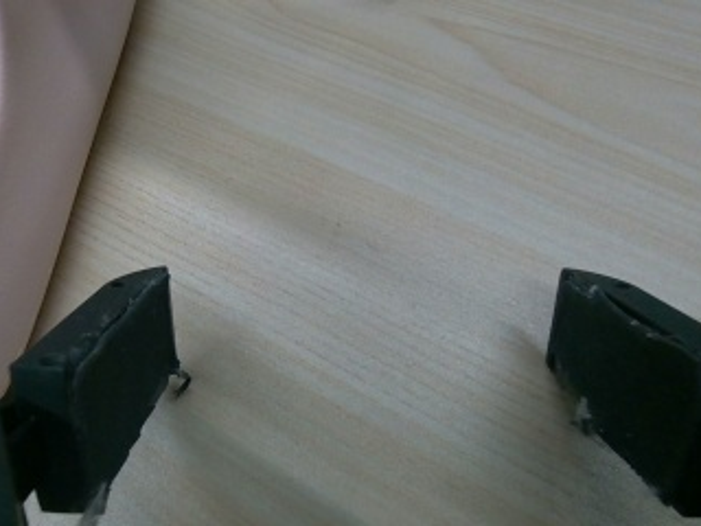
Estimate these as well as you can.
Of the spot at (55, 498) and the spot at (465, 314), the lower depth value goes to the spot at (55, 498).
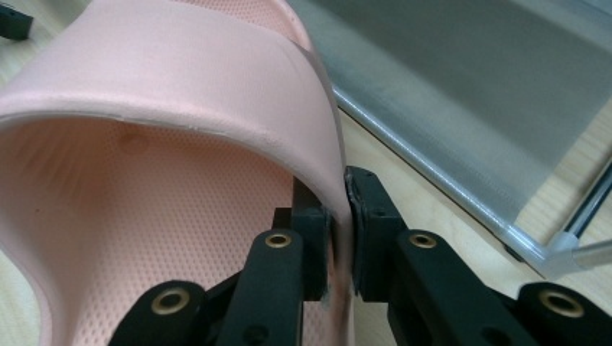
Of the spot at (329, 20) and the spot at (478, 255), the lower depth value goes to the spot at (478, 255).
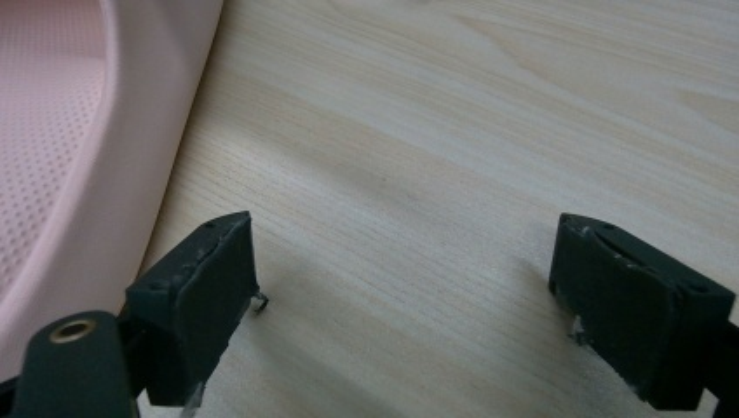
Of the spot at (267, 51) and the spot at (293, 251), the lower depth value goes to the spot at (293, 251).
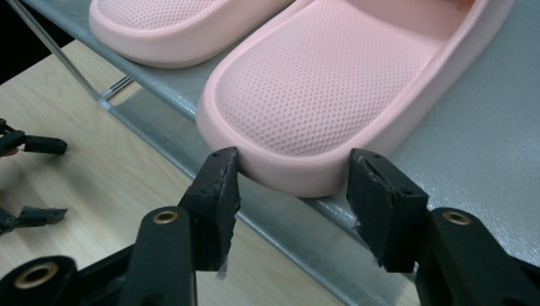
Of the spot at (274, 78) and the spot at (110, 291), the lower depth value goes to the spot at (110, 291).
